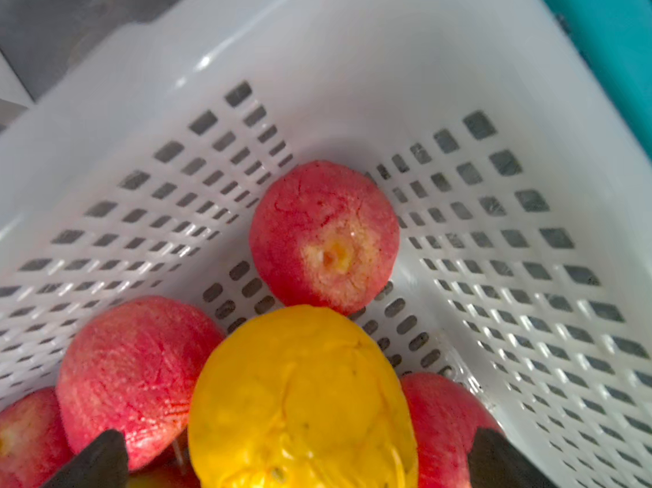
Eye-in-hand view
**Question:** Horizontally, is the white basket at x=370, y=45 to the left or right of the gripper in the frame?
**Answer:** right

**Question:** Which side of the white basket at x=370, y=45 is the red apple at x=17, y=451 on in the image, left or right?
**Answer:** left

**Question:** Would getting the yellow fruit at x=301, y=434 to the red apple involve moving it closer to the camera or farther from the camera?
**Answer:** farther

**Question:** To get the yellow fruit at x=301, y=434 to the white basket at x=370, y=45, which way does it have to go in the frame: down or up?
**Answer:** up

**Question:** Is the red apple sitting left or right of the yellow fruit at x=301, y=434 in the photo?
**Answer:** left

